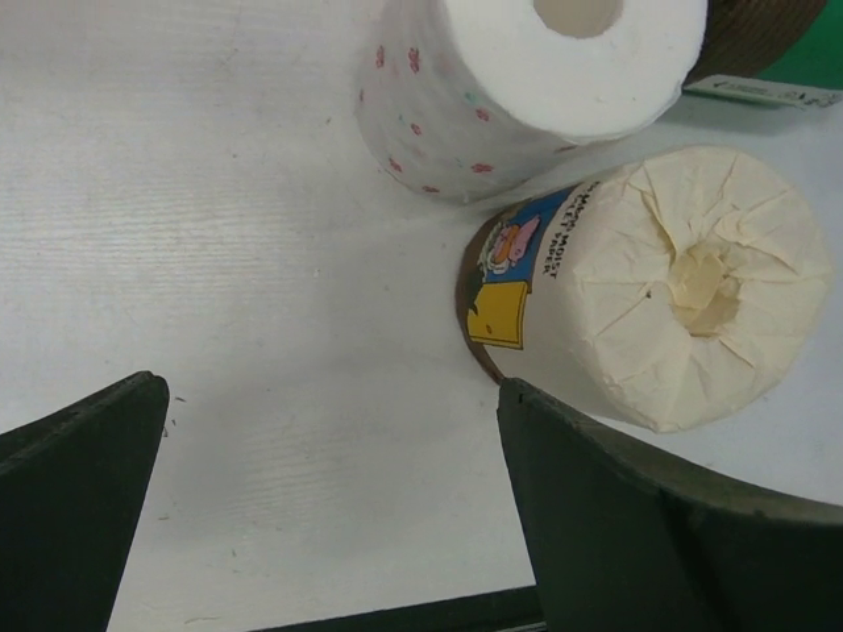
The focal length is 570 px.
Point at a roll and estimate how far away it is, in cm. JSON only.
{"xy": [505, 82], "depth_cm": 19.4}
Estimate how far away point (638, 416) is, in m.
0.21
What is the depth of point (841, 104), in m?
0.37
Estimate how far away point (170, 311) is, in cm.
28.1
